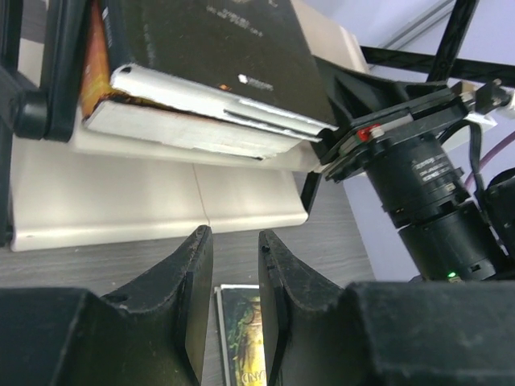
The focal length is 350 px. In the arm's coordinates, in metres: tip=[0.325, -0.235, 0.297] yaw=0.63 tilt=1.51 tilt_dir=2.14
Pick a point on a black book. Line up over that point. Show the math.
Black book: pixel (210, 56)
Going straight down, the gripper lands at: (46, 344)
Error right in the picture ≈ -0.030 m, ignoring height (the point only appears right of the landing spot because of the viewpoint)
Error up in the picture ≈ 0.080 m
Picture right, in the arm's axes = (cos(yaw), sin(yaw)) = (cos(0.63), sin(0.63)) = (0.808, 0.589)
Picture up, in the arm's axes = (-sin(yaw), cos(yaw)) = (-0.589, 0.808)
Move = error right × picture right + error up × picture up = -0.030 × (0.808, 0.589) + 0.080 × (-0.589, 0.808) = (-0.071, 0.047) m
Target = tip + move = (0.325, -0.235) + (-0.071, 0.047) = (0.254, -0.188) m
Length of the move = √((-0.071)² + 0.047²) = 0.085 m
Lined up already (within 0.02 m)? 0.085 ≥ 0.02, so no
